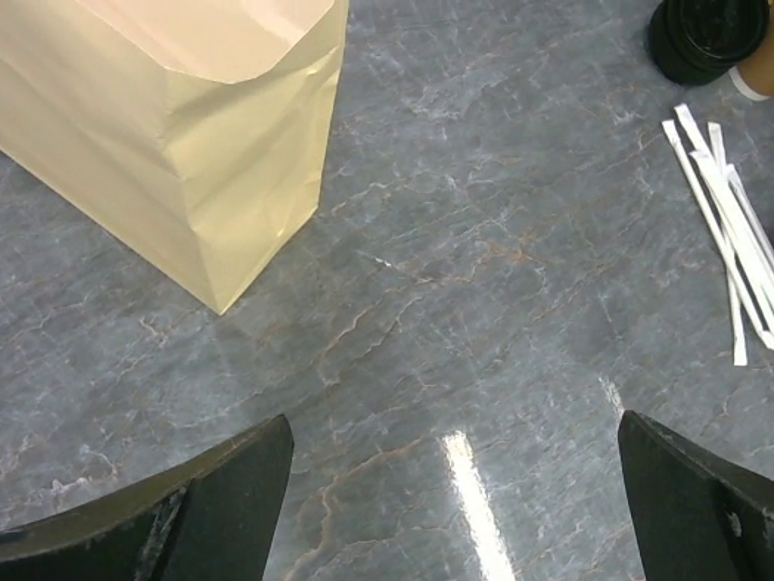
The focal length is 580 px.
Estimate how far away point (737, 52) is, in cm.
52.4
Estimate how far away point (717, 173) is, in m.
0.544
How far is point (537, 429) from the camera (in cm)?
45.6
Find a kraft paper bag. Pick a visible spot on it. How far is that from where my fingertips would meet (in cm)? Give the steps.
Where the fingertips would meet: at (453, 428), depth ~ 14.9 cm
Kraft paper bag: at (174, 117), depth ~ 16.3 cm
Forward = object depth - fingertip depth = 16.3 - 14.9 = 1.4 cm
Right of the fingertips ~ -7.9 cm
Down from the fingertips ~ -8.7 cm
Total distance = sqrt(forward**2 + right**2 + down**2) = sqrt(1.4**2 + (-7.9)**2 + (-8.7)**2) = 11.8 cm
